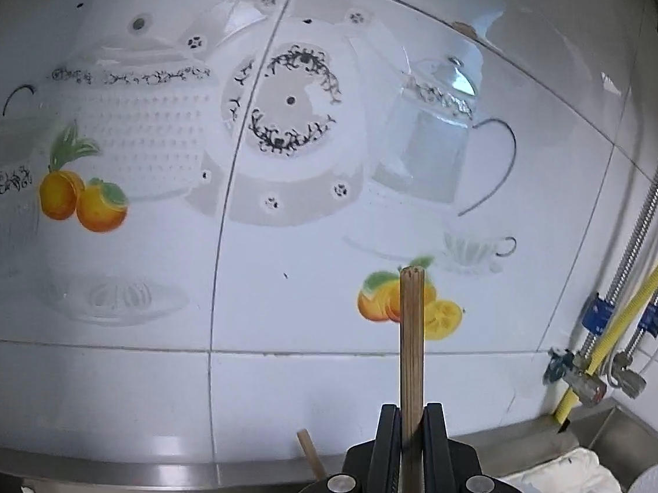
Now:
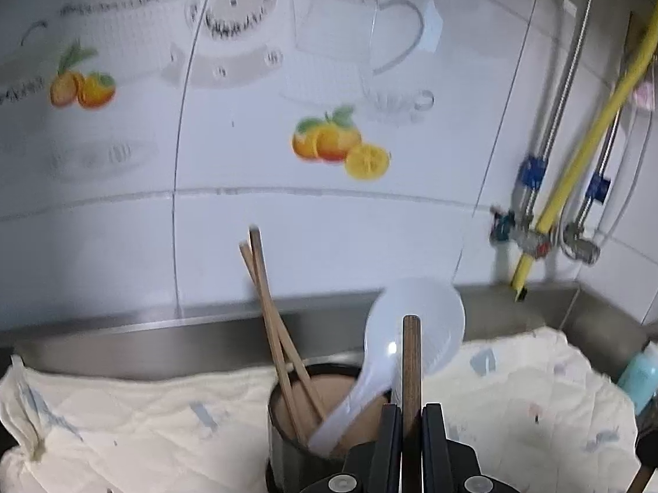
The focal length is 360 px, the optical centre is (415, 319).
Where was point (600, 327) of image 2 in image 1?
[630, 445]
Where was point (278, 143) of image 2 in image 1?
[341, 302]
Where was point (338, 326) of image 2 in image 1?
hidden
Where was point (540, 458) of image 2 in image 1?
out of view
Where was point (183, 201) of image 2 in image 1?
[222, 361]
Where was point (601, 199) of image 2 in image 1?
[654, 333]
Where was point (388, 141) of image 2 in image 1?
[463, 295]
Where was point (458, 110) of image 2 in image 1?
[538, 254]
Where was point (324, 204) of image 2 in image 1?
[386, 365]
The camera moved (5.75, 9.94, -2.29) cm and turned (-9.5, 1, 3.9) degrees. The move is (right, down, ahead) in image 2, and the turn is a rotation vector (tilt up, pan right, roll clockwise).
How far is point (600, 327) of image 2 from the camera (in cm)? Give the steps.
In image 1: (630, 445)
Lens distortion: too large to triangulate
Depth ~ 60.3 cm
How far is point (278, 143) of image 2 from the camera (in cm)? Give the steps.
In image 1: (341, 302)
Lens distortion: too large to triangulate
Depth ~ 26.1 cm
